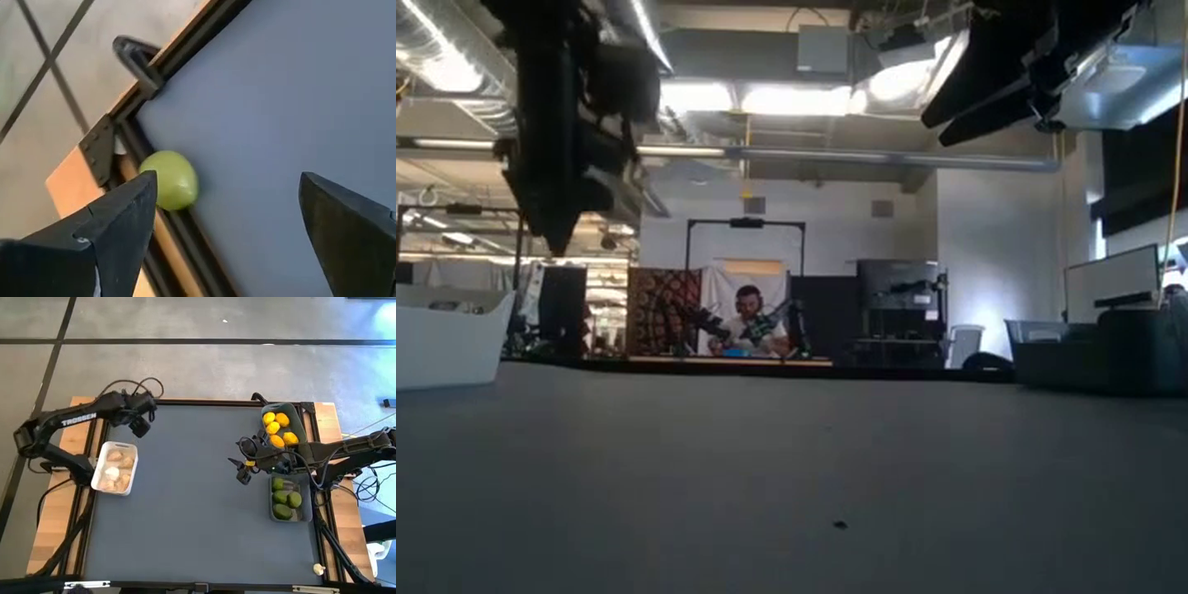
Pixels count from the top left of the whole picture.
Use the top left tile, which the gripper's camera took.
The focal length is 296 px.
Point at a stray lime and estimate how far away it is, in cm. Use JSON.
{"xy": [169, 180], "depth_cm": 25.1}
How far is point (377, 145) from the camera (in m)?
0.210
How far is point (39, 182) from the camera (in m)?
1.880
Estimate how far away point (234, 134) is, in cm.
26.6
